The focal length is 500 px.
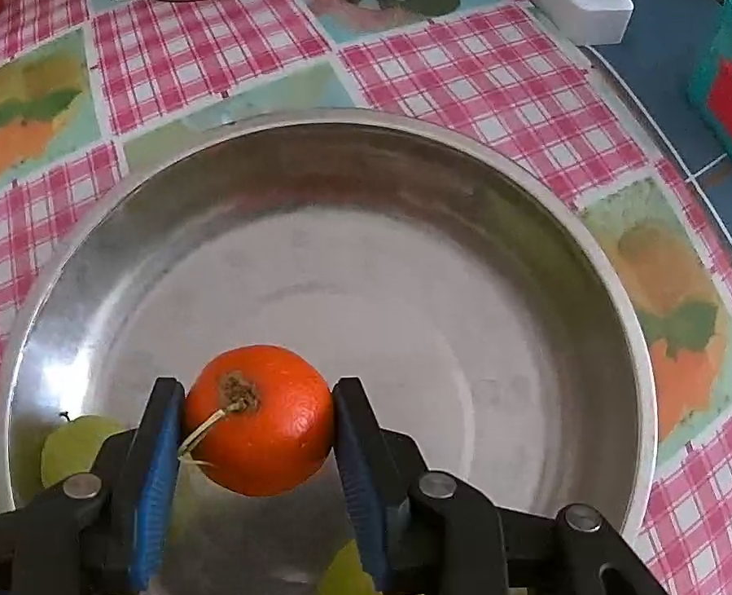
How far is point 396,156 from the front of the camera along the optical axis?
0.189m

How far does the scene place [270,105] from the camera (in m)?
0.224

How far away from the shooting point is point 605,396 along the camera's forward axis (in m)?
0.163

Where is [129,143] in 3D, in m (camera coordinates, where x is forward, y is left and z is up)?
(0.217, 0.114, 0.076)

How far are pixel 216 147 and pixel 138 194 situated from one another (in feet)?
0.117

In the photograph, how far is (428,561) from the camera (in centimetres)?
7.3

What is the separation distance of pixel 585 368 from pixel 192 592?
0.164m

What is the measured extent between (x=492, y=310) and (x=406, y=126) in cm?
7.7

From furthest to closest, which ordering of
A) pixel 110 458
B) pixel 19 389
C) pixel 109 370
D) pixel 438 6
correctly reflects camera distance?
pixel 438 6, pixel 109 370, pixel 19 389, pixel 110 458

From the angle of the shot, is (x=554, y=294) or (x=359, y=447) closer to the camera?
(x=359, y=447)

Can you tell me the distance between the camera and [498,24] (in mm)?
248

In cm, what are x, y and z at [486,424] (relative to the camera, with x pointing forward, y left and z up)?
(17.9, -4.6, -4.7)

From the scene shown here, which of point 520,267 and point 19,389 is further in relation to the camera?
point 520,267

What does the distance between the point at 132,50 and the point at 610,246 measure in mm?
271

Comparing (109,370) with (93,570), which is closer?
(93,570)

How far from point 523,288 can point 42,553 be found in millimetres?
176

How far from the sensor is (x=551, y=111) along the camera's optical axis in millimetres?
228

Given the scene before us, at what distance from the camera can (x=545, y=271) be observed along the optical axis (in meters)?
0.181

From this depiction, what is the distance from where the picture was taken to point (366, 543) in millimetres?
83

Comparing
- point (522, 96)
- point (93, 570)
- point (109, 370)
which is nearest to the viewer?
point (93, 570)

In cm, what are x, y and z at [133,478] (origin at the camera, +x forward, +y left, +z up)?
(7.7, 3.9, -3.3)

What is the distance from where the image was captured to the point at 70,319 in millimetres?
167

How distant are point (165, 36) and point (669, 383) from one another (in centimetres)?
31.2
